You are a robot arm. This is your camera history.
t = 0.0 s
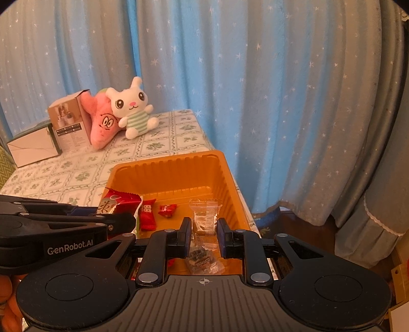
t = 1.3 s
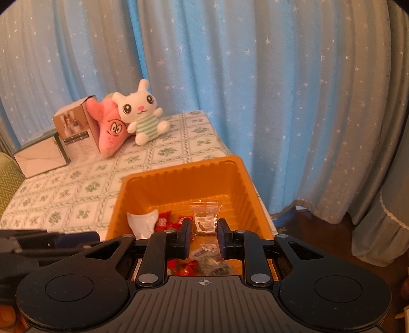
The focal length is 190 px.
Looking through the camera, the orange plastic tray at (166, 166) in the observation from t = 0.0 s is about 35 cm away.
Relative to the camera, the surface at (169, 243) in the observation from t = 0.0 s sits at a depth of 9 cm.
